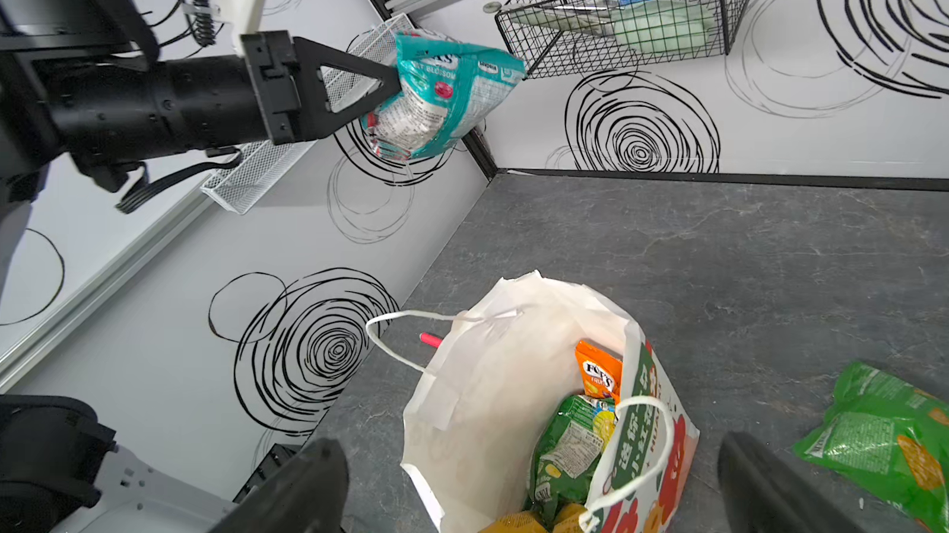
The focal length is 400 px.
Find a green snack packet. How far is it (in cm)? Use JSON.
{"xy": [569, 447], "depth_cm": 42.8}
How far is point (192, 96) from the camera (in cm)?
25.4
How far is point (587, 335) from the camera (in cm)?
44.5
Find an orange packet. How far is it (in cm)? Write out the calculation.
Pixel: (600, 364)
Edge pixels: (594, 397), (600, 346)
Span in pixels = sqrt((600 - 594)**2 + (397 - 346)**2) = 51 px
Physical span ~ 5.4 cm
Distance from the camera = focal length * physical span / span in pixels = 400 * 5.4 / 51 = 42.4 cm
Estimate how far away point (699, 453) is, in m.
0.45
